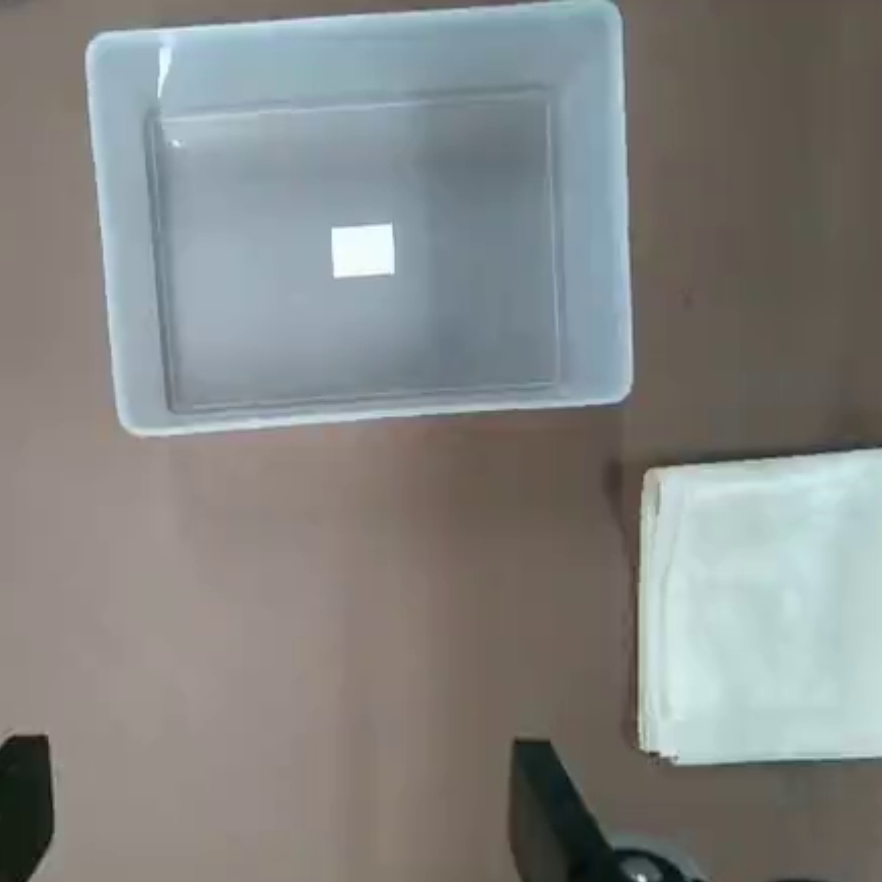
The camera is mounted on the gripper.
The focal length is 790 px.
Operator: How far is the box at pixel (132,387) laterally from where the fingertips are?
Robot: left: 5.0 in
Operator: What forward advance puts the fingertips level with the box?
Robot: 14.6 in
